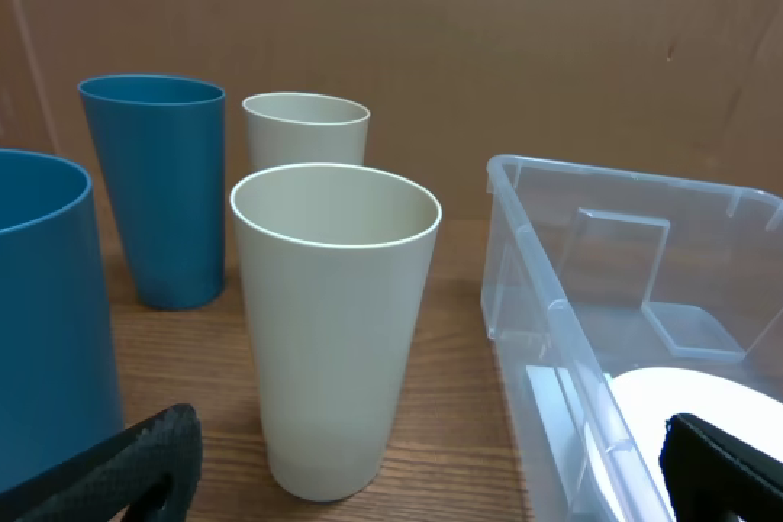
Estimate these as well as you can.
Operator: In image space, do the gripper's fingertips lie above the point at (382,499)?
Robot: yes
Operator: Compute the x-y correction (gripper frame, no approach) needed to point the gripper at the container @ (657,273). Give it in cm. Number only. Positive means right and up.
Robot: [22.2, -14.4]
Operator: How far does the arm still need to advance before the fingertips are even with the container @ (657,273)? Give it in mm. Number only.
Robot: 347
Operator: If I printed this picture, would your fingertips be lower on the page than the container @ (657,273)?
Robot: yes
